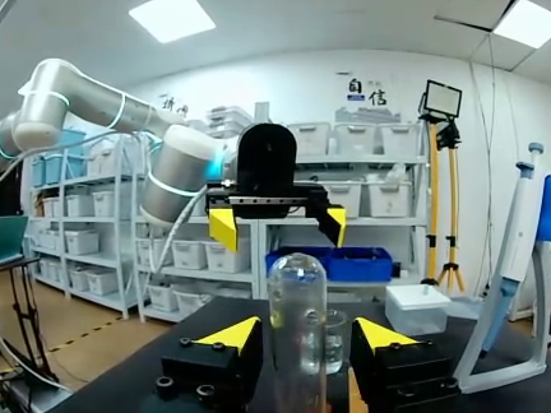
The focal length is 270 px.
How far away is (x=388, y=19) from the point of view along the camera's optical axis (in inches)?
69.16

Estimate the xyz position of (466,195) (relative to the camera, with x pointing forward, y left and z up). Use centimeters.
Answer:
(196.0, -168.1, 12.4)

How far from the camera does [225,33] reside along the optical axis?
7.061 ft

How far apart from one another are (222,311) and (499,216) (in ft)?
8.353

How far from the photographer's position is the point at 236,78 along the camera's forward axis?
256.3 centimetres

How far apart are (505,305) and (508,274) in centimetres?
3.3

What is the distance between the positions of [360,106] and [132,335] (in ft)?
9.216

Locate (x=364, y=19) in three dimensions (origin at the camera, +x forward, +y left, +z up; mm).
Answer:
(1824, -697, 1637)

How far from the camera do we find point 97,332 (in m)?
1.764

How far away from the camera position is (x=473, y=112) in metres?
1.966

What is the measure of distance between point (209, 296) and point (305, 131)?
4.577 feet

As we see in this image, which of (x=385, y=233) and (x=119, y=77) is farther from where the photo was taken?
(x=119, y=77)

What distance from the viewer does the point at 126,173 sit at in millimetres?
2323

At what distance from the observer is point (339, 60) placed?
2317 millimetres

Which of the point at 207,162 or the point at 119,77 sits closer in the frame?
the point at 207,162

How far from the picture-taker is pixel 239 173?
30.9 centimetres

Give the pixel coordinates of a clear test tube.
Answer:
(296, 348)

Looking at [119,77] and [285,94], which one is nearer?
[285,94]
